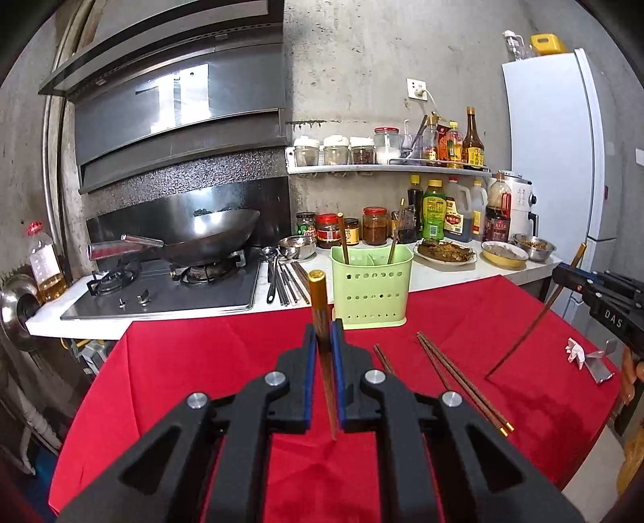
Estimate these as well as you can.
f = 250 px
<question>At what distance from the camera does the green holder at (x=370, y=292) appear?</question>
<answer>41.6 cm</answer>
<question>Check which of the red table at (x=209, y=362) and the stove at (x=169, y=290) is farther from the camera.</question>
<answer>the stove</answer>
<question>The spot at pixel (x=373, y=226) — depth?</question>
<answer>85.0 cm</answer>
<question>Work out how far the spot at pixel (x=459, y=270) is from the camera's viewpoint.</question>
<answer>64.3 cm</answer>
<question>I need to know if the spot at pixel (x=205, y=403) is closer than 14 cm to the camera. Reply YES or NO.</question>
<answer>YES</answer>
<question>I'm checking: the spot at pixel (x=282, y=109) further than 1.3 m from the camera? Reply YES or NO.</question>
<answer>NO</answer>
